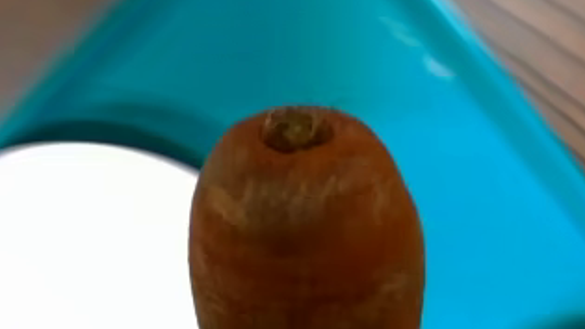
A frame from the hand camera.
### What's the camera depth reading for the point at (x=546, y=231)?
A. 172.9 cm
B. 27.9 cm
C. 51.3 cm
D. 94.2 cm
B.

### What's the camera depth reading for the point at (x=129, y=251)?
A. 28.4 cm
B. 13.7 cm
C. 19.7 cm
A.

### What's the camera depth reading for the point at (x=489, y=290)?
A. 29.2 cm
B. 51.1 cm
C. 89.6 cm
D. 156.9 cm
A.

### What's the camera depth reading for the point at (x=119, y=54)?
A. 10.9 cm
B. 25.2 cm
C. 38.3 cm
D. 16.6 cm
B.

### What's the camera depth reading for the point at (x=435, y=196)?
A. 13.4 cm
B. 27.4 cm
B.

### What's the camera depth reading for the point at (x=584, y=140)?
A. 26.5 cm
B. 12.4 cm
A.

### Find the distance between the point at (x=459, y=112) and the camera.
A. 56.4 cm
B. 11.9 cm
C. 25.9 cm
D. 122.9 cm
C.

